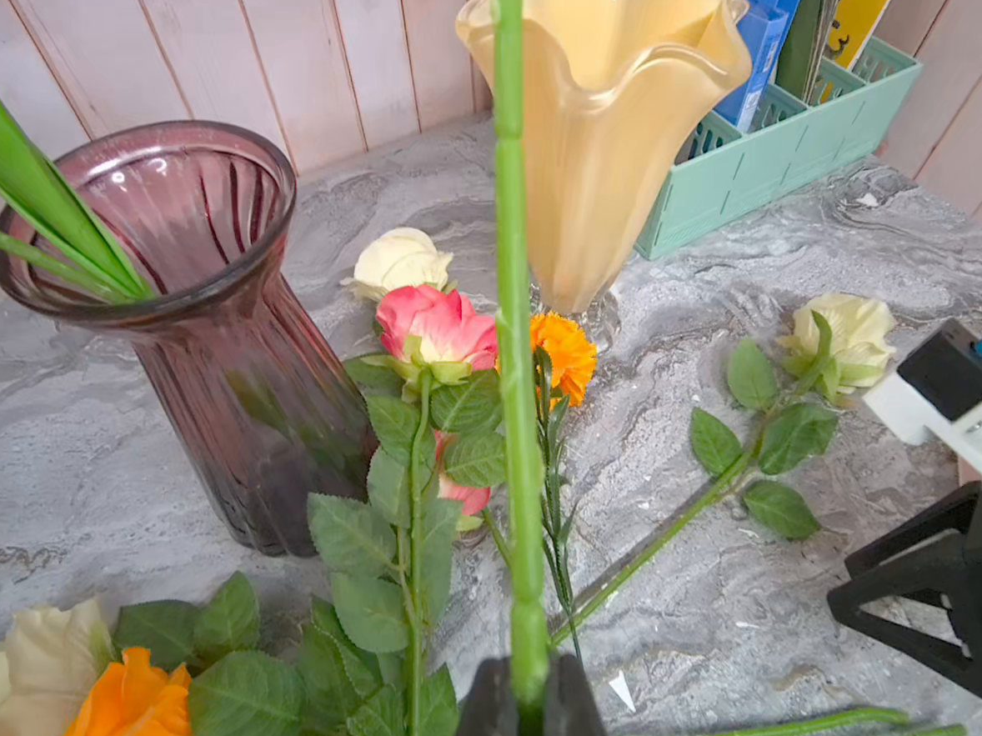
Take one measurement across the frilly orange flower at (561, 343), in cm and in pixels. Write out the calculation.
Actual size ≈ 5.6 cm
Opposite edges: (545, 313), (585, 387)
Size in the image = √((585 − 545)² + (387 − 313)²) = 84 px
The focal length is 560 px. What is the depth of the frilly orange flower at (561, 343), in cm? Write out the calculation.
Depth = focal length × actual size ÷ size in the image = 560 × 5.6 ÷ 84 = 37.3 cm
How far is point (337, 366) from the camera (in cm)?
29.1
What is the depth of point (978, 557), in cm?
23.7
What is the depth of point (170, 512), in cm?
35.4
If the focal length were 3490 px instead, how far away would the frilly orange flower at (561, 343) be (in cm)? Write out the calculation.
Depth = focal length × actual size ÷ size in the image = 3490 × 5.6 ÷ 84 = 232.7 cm
